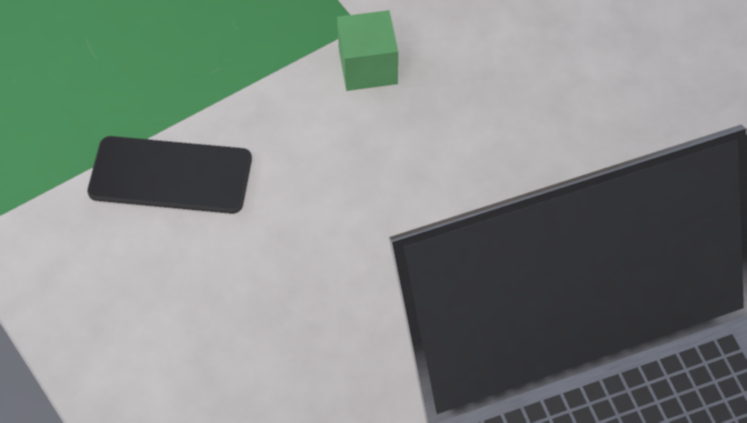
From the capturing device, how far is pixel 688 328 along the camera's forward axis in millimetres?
1202

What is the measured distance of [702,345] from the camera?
1.199 meters

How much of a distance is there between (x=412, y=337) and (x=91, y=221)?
0.366 meters

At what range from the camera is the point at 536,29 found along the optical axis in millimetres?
1406

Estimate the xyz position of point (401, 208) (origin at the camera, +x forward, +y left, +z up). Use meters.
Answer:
(1.293, -0.027, 0.003)

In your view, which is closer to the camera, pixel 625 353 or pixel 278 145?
pixel 625 353

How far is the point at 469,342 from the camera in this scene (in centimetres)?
113.4

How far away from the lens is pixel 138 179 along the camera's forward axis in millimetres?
1304

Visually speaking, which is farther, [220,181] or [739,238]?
[220,181]

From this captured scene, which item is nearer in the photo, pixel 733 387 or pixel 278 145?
pixel 733 387

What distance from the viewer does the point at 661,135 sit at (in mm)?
1335

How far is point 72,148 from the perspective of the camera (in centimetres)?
133.3

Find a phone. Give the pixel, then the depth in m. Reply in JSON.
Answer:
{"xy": [170, 174], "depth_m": 1.306}

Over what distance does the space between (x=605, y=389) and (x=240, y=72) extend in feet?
1.641

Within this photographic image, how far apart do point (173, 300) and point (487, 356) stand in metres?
0.305

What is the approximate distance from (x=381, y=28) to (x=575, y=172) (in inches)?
9.54

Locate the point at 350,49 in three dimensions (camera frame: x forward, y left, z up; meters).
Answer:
(1.326, 0.023, 0.162)

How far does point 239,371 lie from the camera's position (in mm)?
1205
